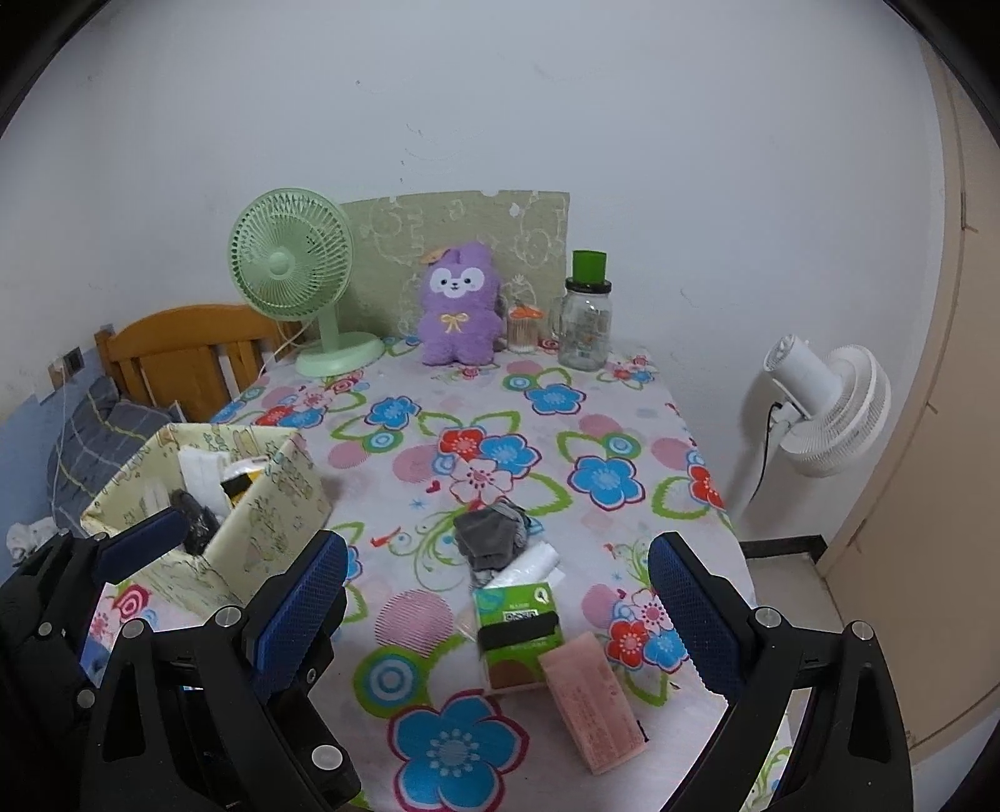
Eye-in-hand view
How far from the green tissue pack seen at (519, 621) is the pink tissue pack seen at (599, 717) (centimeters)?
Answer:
8.3 cm
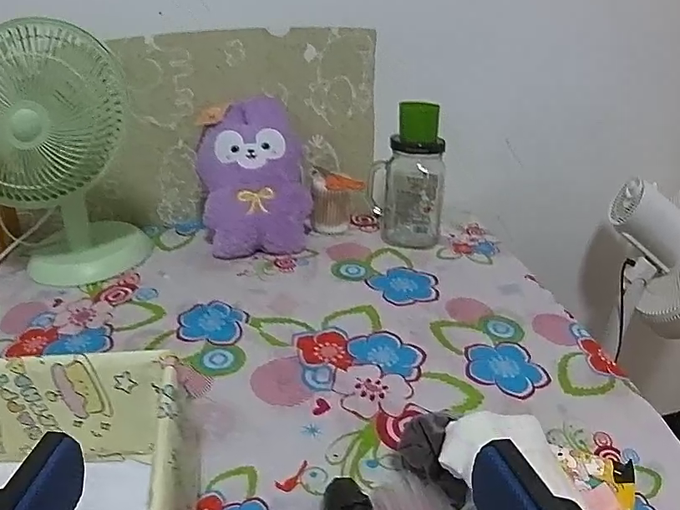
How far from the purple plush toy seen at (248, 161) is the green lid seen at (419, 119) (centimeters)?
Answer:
22.0 cm
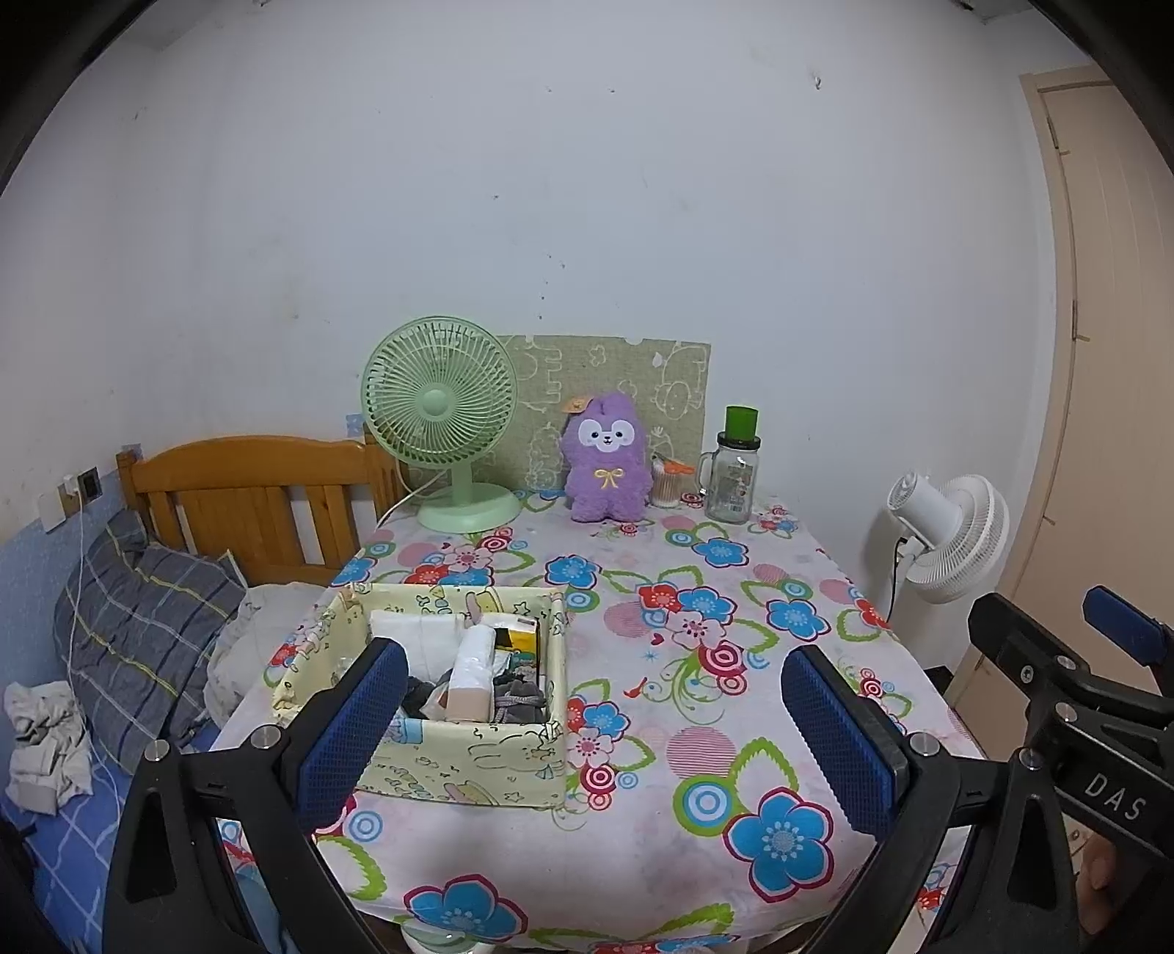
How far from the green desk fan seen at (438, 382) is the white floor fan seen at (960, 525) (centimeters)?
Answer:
95.7 cm
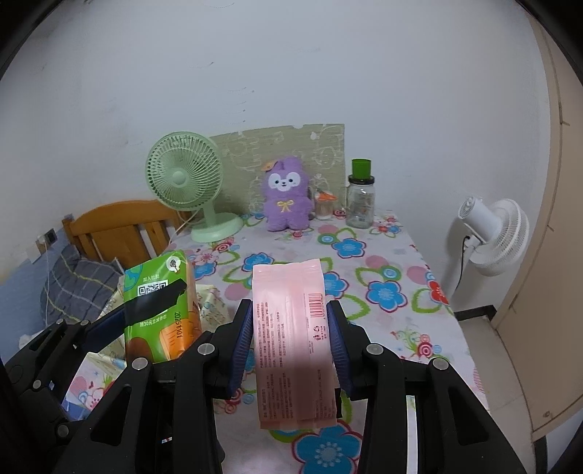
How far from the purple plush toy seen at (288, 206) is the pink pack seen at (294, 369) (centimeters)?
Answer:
53.3 cm
